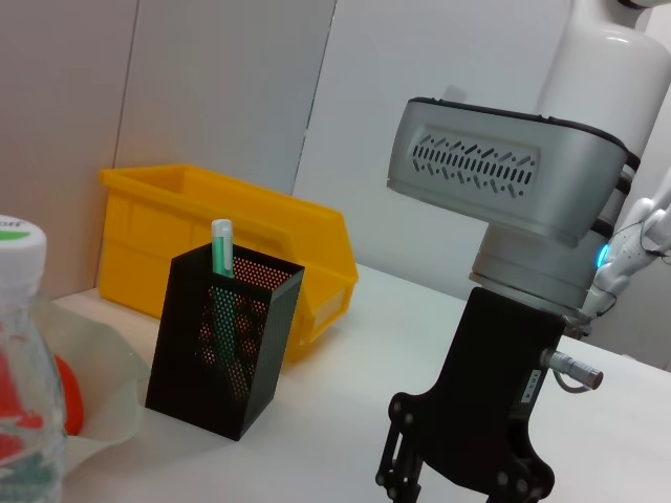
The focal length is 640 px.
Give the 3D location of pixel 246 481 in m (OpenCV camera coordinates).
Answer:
(-0.050, 0.140, 0.395)

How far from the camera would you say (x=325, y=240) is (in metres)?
0.64

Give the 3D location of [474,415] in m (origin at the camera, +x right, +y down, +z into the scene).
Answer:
(0.065, 0.072, 0.287)

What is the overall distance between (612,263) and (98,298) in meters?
1.73

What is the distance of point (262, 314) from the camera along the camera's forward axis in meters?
0.41

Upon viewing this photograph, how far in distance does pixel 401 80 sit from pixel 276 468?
2.086ft

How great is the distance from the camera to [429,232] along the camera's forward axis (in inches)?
36.59

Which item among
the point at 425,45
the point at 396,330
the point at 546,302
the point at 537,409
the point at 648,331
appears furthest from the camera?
the point at 648,331

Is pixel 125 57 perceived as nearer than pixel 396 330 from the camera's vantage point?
Yes

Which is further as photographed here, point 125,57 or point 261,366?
point 125,57

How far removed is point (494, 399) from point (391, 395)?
0.28 m

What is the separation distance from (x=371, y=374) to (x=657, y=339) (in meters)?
2.31

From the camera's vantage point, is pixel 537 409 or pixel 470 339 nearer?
pixel 470 339

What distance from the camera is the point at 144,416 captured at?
17.12 inches

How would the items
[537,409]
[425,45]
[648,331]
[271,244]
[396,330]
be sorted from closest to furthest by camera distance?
[271,244], [537,409], [396,330], [425,45], [648,331]

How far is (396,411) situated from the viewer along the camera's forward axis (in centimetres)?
31.1

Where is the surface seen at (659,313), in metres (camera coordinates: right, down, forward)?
(1.287, 0.233, 2.505)

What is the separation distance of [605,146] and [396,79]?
69.0cm

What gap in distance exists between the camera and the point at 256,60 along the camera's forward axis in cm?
76.0

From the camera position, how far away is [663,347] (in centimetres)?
251.8

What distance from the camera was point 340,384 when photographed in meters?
0.55

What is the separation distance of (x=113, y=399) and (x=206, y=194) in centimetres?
34.6

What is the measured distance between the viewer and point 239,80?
0.74 m
